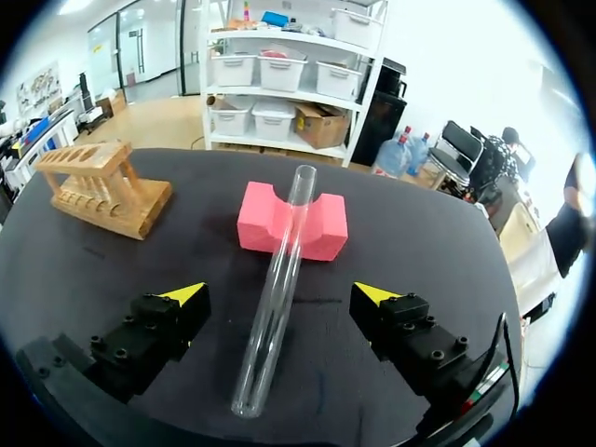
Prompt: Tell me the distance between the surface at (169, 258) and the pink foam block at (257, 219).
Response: 8.7 centimeters

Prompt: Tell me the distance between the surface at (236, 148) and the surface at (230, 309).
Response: 158.2 centimeters

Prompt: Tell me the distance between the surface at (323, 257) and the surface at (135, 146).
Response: 229.8 centimeters

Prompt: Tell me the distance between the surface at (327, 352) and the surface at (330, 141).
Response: 150.7 centimeters

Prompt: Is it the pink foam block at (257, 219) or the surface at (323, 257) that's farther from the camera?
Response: the surface at (323, 257)

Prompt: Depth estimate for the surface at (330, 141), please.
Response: 142.1 centimeters

